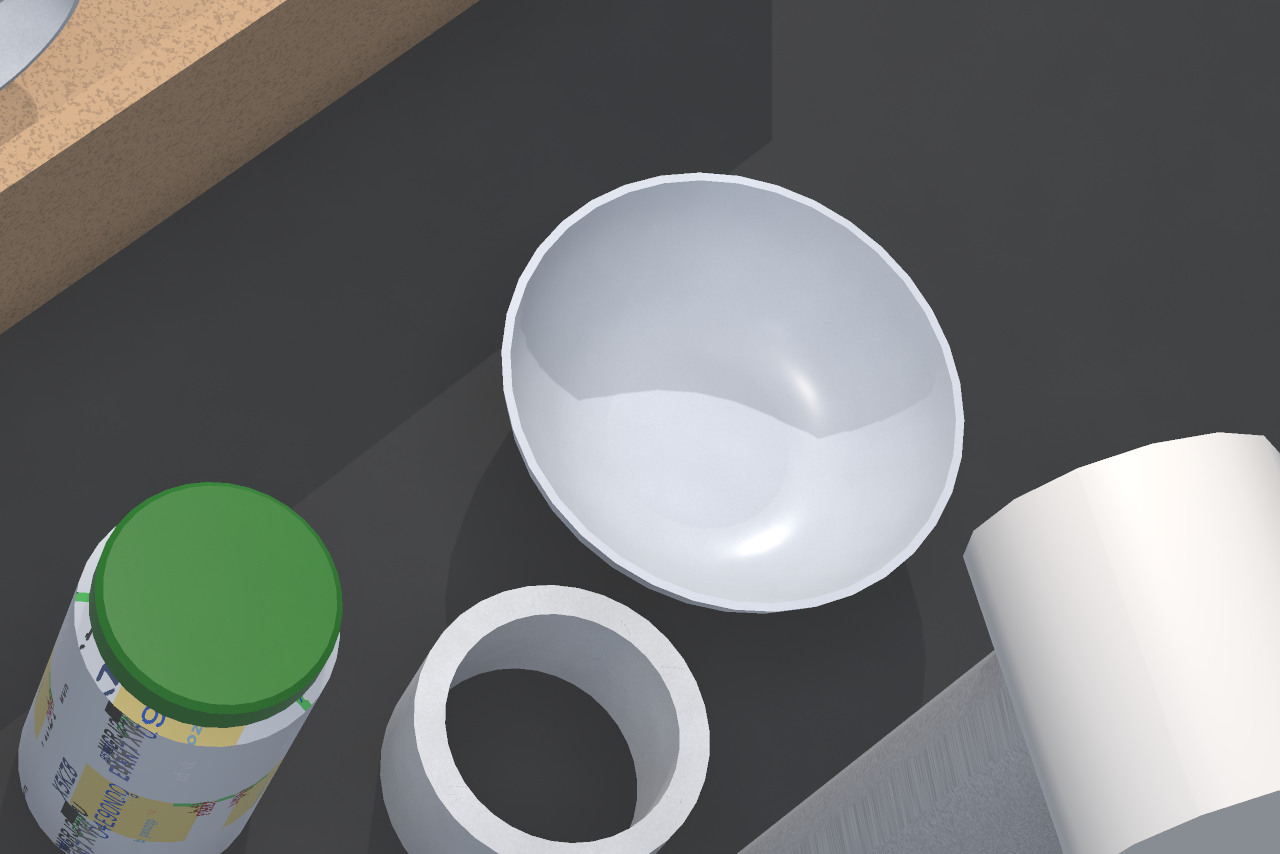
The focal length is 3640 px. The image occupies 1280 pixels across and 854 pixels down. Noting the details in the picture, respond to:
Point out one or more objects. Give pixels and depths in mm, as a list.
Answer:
- bowl (731, 393): 1257 mm

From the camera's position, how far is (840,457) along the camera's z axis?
125.2 centimetres

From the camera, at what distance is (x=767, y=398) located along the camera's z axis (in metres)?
1.260

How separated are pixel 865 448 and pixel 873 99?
0.495 feet

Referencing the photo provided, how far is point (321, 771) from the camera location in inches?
45.68

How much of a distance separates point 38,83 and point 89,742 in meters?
0.283

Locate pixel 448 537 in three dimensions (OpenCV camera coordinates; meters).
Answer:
(-0.064, 0.037, 1.208)

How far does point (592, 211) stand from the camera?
1221 mm

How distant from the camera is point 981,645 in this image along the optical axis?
1.247 metres

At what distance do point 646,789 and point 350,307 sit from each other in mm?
195

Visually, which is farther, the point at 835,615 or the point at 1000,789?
the point at 835,615

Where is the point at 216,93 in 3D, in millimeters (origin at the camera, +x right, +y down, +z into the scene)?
(-135, -106, 1159)

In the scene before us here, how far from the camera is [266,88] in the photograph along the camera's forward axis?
1194mm

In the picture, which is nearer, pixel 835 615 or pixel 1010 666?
pixel 1010 666

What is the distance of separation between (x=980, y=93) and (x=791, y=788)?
29.1 centimetres

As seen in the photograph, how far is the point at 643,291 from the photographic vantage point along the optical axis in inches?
49.35

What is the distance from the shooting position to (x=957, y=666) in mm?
1241
